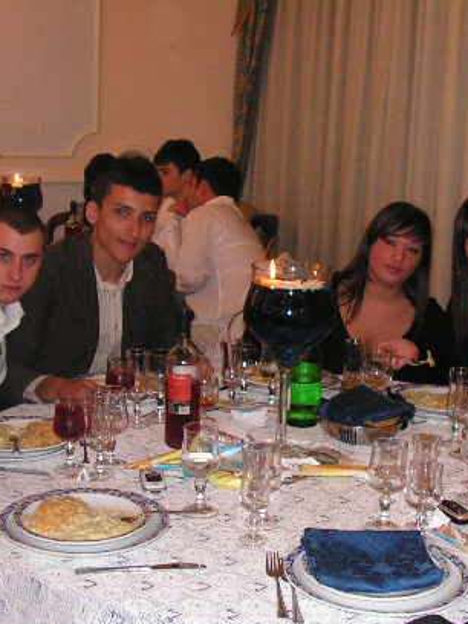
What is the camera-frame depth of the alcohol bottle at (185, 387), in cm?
210.3
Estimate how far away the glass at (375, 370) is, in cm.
248.0
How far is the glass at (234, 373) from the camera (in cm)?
251.5
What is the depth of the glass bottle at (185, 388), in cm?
210.3
